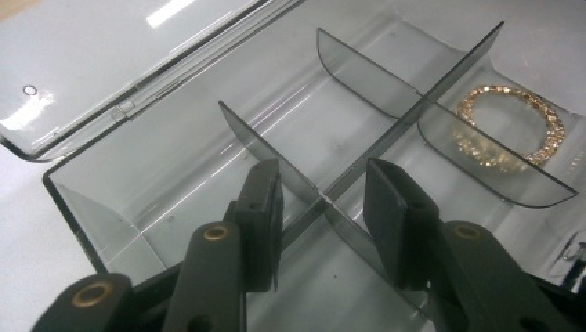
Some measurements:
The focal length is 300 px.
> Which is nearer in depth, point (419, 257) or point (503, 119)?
point (419, 257)
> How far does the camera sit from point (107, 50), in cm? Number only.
18
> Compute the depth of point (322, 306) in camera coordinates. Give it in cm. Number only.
11
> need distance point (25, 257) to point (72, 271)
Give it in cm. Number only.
2
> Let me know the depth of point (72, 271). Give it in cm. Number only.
12
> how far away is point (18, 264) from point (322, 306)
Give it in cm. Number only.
13
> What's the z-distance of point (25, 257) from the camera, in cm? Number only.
13
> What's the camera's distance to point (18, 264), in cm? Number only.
12
